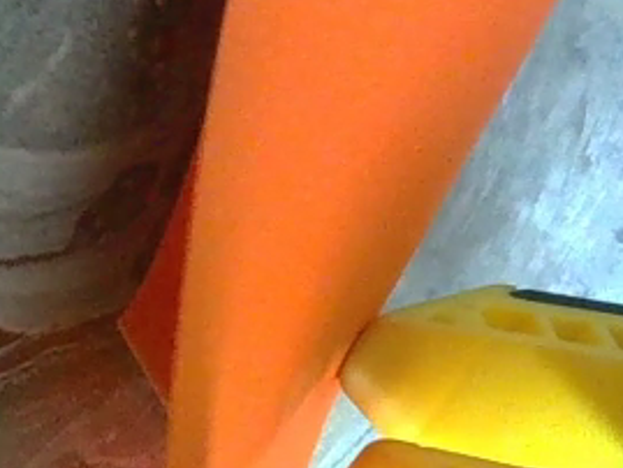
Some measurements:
the point at 272,142 depth estimate: 8 centimeters
further back: the point at 367,89 or the point at 292,390: the point at 292,390
farther of the point at 429,1 and the point at 482,140: the point at 482,140
distance camera to the point at 137,75: 7 centimeters
Distance (the point at 272,142, the point at 292,390): 6 centimeters
depth reading for the point at 98,316: 8 centimeters
direct distance the point at 482,140–the point at 429,1: 7 centimeters
